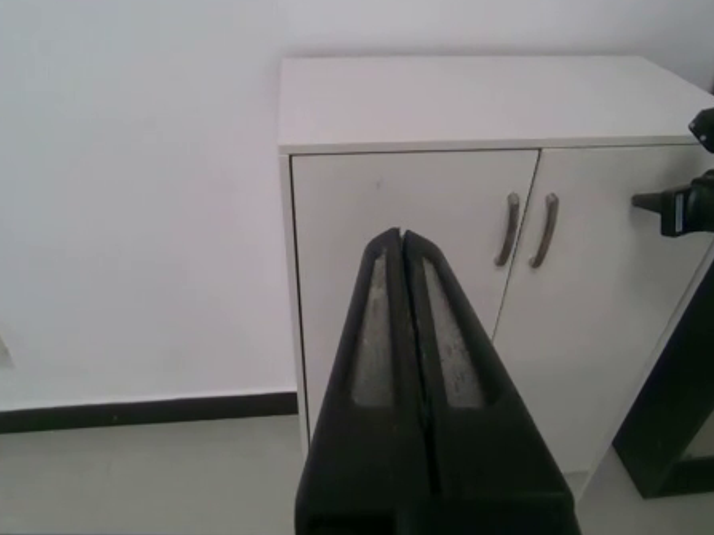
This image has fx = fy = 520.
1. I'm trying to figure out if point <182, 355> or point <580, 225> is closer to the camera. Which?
Point <580, 225>
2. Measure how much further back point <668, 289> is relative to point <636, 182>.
100 mm
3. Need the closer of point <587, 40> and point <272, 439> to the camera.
Point <587, 40>
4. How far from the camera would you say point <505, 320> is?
627 mm
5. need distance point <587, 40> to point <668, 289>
347 mm
